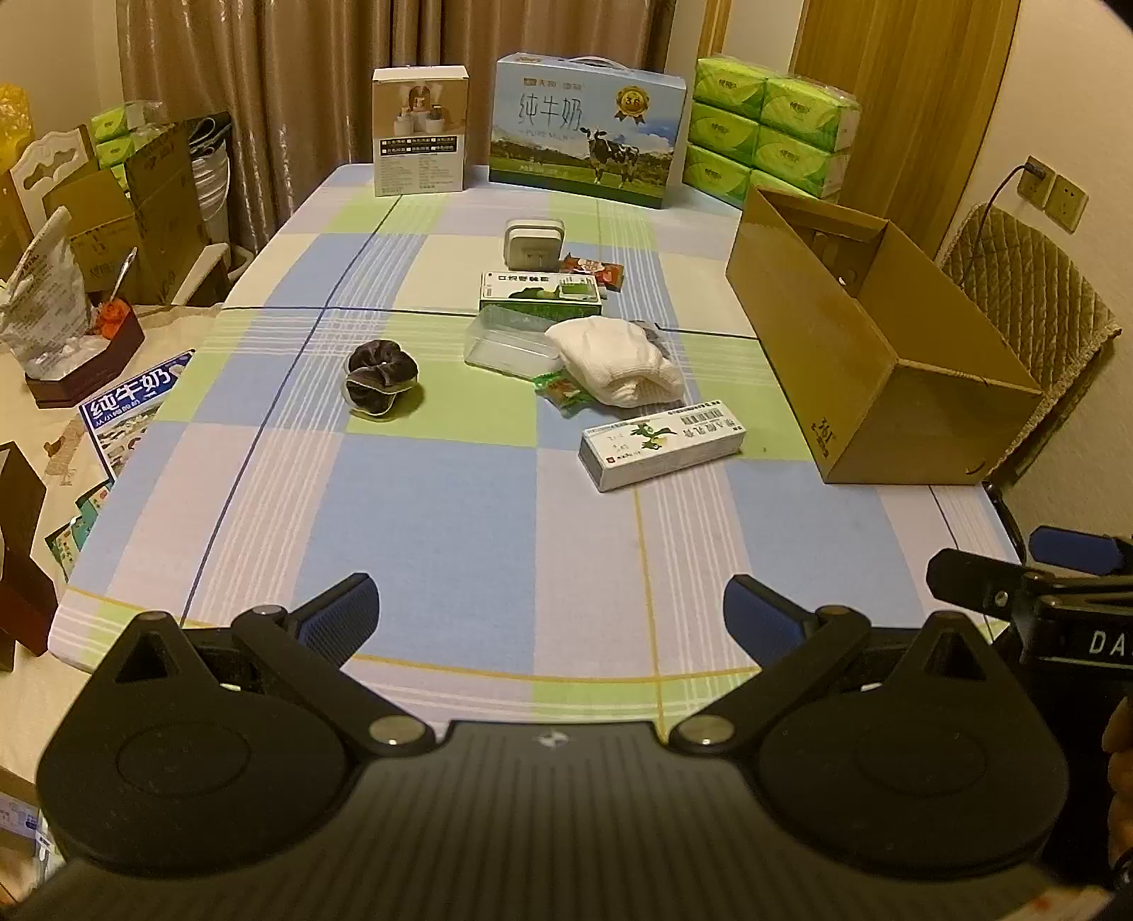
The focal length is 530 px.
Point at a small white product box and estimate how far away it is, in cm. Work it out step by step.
Position in the image: (627, 452)
Edges: (654, 414), (670, 471)
Size in pixels = sqrt((670 - 654)^2 + (471 - 414)^2) = 59 px
Physical size: about 4.4 cm
Distance = focal length * physical size / size in pixels = 530 * 4.4 / 59 = 39.5 cm
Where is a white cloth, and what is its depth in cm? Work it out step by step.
Position in the image: (607, 353)
Edges: (576, 318), (653, 403)
Size in pixels = sqrt((653 - 576)^2 + (403 - 318)^2) = 115 px
Physical size: about 9.3 cm
Distance = focal length * physical size / size in pixels = 530 * 9.3 / 115 = 42.9 cm
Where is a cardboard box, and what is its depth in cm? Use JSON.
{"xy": [903, 385], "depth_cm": 31.4}
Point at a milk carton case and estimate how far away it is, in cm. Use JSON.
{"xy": [592, 126], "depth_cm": 65.3}
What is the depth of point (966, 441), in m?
0.359
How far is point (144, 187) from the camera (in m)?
0.800
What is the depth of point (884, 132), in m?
0.711
